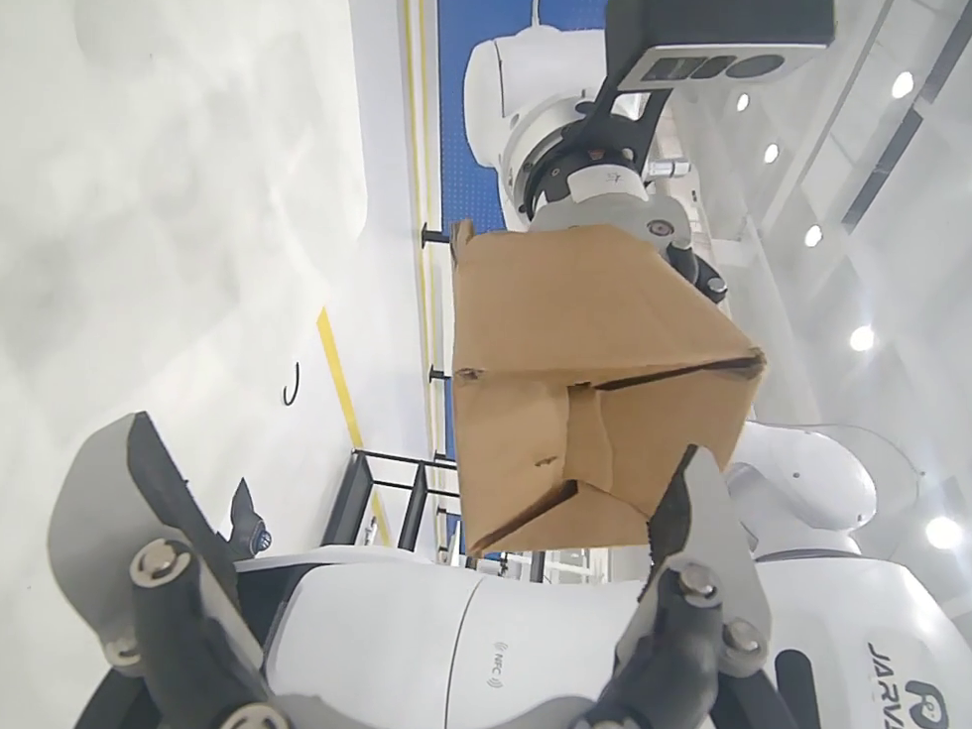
Does the cardboard at (590, 364) measure less than 50 millimetres from side to side? Return a boolean. -> false
Can u tell how long the cardboard at (590, 364) is -> Roughly 129 millimetres at its longest.
